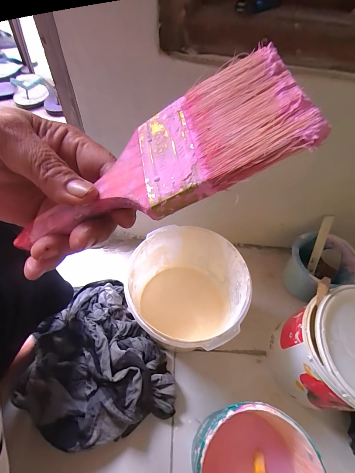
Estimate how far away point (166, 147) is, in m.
0.12
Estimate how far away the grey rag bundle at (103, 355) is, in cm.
46.4
